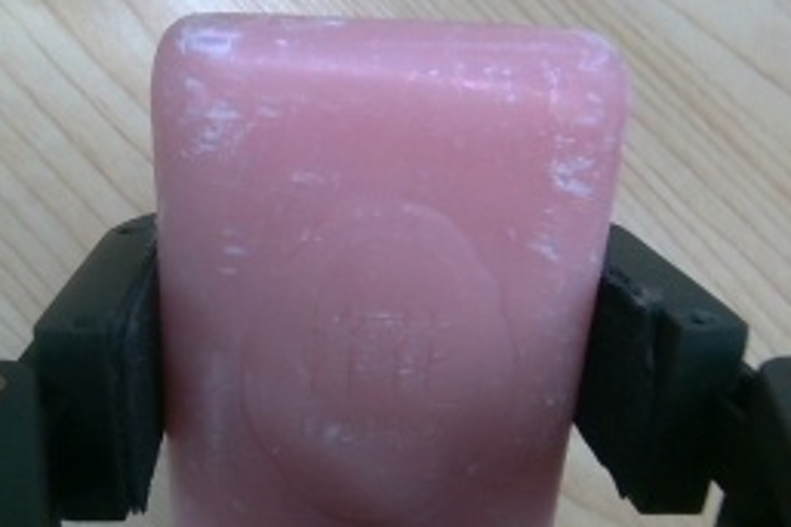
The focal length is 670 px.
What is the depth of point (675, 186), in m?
0.149
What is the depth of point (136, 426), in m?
0.071
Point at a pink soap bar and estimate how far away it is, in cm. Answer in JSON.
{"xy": [389, 152], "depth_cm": 6.8}
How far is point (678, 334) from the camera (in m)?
0.068
